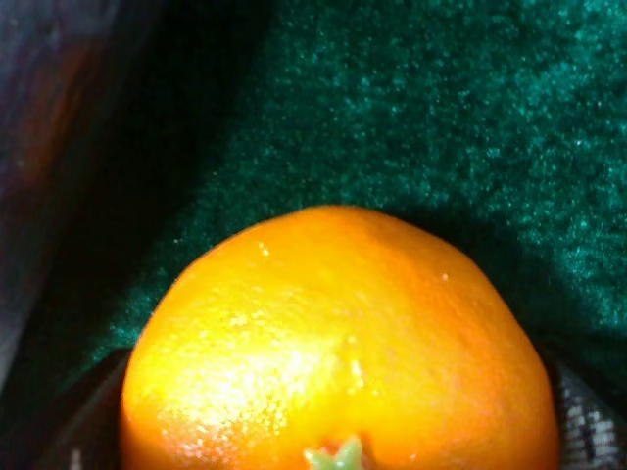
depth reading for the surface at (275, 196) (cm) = 13.5
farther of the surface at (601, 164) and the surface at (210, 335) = surface at (601, 164)
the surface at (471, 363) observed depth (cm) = 8.1
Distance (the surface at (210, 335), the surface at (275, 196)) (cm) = 5.7
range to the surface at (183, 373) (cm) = 8.3
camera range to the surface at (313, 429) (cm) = 7.7
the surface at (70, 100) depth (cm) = 10.1
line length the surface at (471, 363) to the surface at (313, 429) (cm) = 2.3
